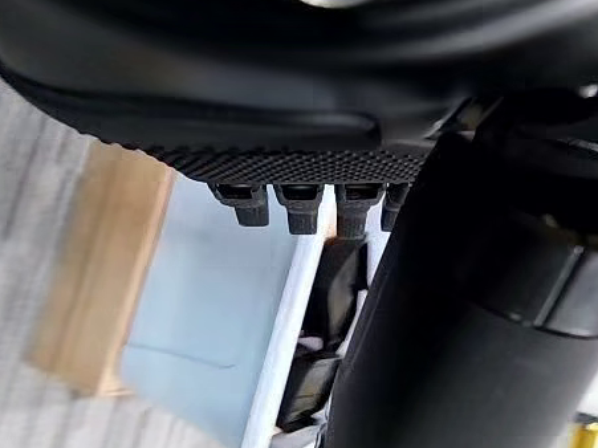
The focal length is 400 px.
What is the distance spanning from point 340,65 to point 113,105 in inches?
1.40

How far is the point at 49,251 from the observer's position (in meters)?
0.73

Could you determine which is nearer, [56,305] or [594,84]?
[594,84]

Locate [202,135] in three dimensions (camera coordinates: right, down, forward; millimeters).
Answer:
(-16, -14, 71)

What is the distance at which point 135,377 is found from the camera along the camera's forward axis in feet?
2.09

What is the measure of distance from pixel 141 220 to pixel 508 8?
710 mm

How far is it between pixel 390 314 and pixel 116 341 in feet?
2.29

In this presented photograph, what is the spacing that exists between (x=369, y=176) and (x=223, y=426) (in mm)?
529

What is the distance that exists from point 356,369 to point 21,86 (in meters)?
0.07

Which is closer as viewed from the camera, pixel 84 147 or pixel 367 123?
pixel 367 123

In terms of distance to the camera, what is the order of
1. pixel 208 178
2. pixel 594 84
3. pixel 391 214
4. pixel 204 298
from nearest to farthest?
1. pixel 594 84
2. pixel 208 178
3. pixel 391 214
4. pixel 204 298

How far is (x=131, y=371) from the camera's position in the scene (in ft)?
2.12

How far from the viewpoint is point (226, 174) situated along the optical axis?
0.10 m

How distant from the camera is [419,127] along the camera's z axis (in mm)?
62

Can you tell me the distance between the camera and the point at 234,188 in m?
0.14

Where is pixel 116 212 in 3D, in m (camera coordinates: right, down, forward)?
(-0.308, -0.016, 0.723)

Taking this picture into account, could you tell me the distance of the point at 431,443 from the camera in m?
0.06

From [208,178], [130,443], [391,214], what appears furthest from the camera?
[130,443]

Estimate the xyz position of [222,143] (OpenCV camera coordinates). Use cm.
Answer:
(-1.3, -1.4, 7.3)

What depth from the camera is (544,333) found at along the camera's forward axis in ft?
0.16

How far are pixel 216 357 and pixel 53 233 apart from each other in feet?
1.26

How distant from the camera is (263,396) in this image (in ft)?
1.65

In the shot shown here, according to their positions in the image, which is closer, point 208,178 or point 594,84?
point 594,84
